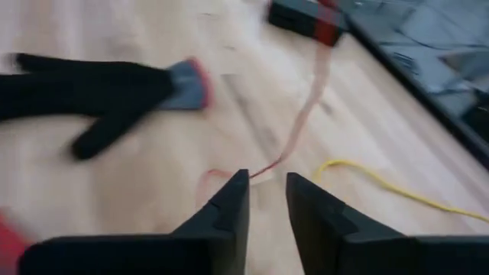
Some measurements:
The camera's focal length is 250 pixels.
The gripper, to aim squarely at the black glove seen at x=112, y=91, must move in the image up.
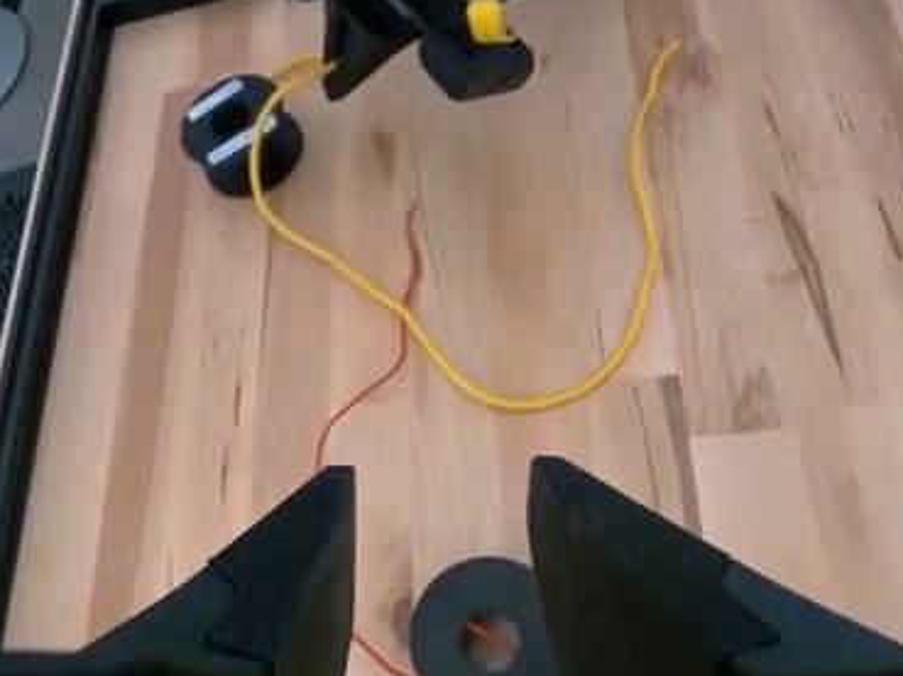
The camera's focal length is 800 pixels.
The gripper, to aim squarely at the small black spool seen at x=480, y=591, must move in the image down.
